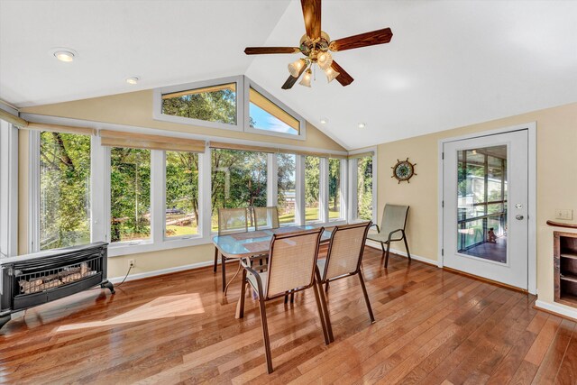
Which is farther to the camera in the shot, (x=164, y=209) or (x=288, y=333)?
(x=164, y=209)

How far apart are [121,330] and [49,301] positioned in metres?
0.81

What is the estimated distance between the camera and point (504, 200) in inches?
116

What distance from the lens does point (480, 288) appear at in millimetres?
2828

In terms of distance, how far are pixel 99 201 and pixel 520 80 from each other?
16.6 ft

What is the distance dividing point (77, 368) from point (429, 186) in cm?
457

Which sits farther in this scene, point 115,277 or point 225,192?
point 225,192

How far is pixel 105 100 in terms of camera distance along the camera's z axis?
2904 millimetres

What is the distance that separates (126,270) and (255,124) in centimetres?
292

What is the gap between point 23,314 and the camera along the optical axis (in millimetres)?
2250

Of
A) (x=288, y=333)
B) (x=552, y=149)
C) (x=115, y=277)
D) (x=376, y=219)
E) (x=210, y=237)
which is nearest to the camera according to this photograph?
(x=288, y=333)

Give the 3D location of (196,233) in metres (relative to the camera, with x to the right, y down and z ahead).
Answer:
(-1.45, 0.64, 3.61)

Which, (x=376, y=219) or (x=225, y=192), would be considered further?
(x=376, y=219)

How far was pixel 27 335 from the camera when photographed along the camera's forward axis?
1937 mm

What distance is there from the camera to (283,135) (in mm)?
4301

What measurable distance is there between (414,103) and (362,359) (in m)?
3.16

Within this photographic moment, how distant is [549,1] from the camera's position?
169cm

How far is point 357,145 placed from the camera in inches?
193

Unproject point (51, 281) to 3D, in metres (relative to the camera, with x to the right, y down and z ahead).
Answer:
(-2.34, 0.88, 2.25)

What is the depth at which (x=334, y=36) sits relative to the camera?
102 inches

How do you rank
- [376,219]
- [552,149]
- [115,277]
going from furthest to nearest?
1. [376,219]
2. [115,277]
3. [552,149]

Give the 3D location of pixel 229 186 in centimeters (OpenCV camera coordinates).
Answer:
(-99, -11, 384)

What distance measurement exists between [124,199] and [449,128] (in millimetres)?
4801
